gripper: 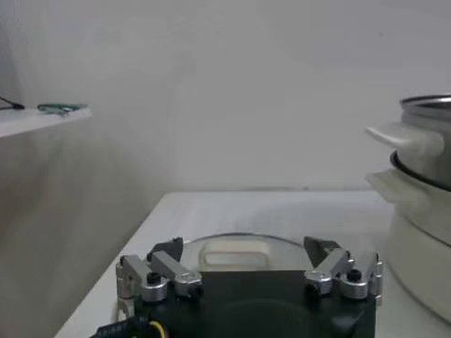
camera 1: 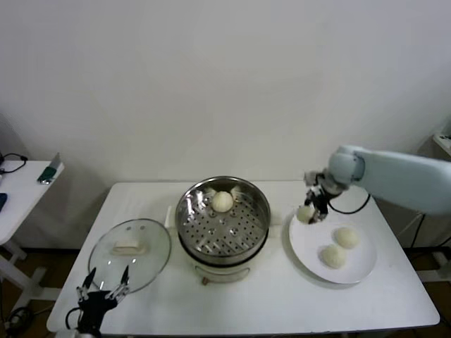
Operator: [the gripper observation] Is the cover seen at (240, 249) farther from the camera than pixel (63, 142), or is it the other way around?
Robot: Pixel (63, 142).
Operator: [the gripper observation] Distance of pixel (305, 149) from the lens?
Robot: 66.2 cm.
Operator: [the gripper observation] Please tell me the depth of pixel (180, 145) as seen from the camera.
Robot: 69.0 cm.
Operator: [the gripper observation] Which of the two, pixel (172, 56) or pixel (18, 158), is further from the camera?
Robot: Pixel (18, 158).
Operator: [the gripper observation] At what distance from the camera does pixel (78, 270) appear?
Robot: 80.9 cm.
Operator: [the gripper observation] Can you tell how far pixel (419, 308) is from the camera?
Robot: 33.3 cm.
